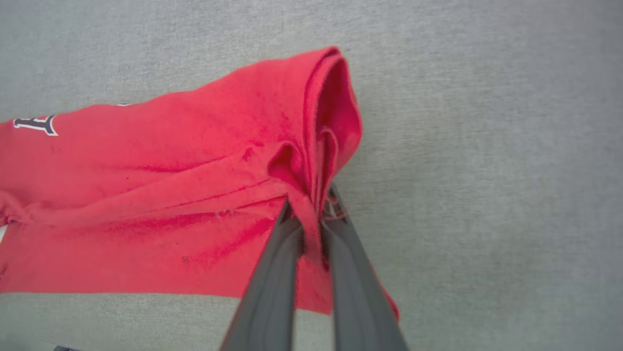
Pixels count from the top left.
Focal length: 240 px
**What's the depth of the spot at (x=124, y=274) in this frame, in millimetres?**
About 181mm

**What's the camera's distance to the spot at (x=536, y=13), in millimetres?**
About 147mm

**i need the depth for the spot at (x=226, y=235)
(Unit: millimetres)**
About 163mm

**need distance the spot at (x=423, y=305) to the spot at (x=536, y=13)
(Unit: millimetres)**
About 203mm

